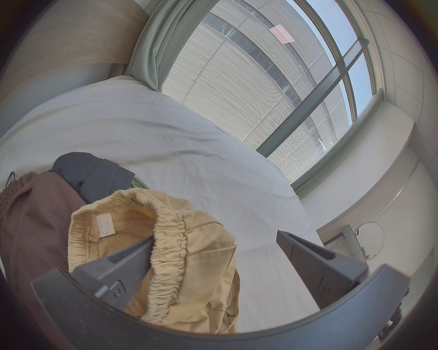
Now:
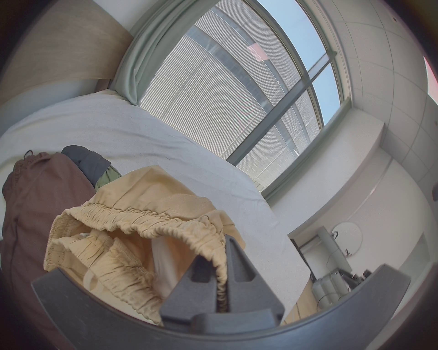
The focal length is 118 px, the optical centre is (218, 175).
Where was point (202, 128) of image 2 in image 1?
[231, 115]
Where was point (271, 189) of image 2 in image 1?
[299, 184]
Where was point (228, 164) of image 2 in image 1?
[262, 157]
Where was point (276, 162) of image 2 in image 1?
[307, 154]
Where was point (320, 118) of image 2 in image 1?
[354, 108]
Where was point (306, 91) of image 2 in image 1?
[340, 79]
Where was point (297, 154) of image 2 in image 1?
[329, 146]
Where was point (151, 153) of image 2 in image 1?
[186, 149]
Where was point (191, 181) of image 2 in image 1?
[236, 184]
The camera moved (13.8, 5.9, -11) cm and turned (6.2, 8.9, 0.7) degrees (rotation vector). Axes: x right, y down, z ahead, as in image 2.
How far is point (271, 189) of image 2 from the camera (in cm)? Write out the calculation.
Same point in image 1: (299, 184)
Lens distortion: too large to triangulate
Estimated depth ≈ 201.4 cm
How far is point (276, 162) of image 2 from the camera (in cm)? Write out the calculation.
Same point in image 1: (307, 154)
Lens distortion: too large to triangulate
Estimated depth ≈ 188.9 cm
